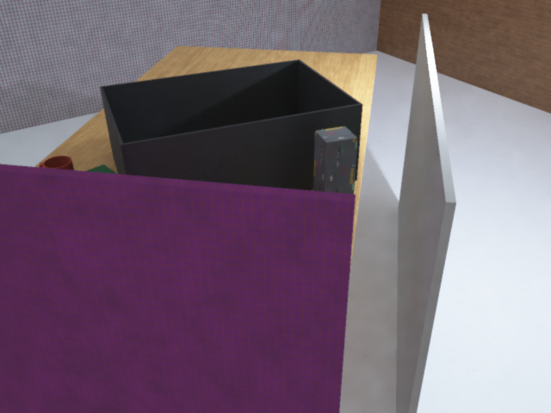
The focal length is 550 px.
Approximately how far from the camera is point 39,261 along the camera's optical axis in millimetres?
885

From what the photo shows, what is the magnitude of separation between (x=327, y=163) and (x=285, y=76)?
0.538 m

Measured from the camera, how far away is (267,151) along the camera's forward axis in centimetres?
136.0

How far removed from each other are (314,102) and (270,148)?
362 mm

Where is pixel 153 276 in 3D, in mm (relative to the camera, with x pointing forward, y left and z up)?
(855, 188, -108)

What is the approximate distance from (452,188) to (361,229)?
1.592 meters

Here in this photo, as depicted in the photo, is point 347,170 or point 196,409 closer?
point 196,409

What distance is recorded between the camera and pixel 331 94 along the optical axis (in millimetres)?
1538

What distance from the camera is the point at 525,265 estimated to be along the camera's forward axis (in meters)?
2.449

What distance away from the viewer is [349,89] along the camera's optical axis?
210.6 cm

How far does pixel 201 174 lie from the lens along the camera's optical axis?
1324 millimetres

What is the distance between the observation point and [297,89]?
5.753ft

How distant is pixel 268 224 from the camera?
76.2cm

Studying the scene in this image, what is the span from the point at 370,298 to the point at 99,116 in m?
1.267

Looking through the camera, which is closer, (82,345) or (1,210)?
(1,210)

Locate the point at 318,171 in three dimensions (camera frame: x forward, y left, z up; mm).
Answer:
(1330, -104, 84)
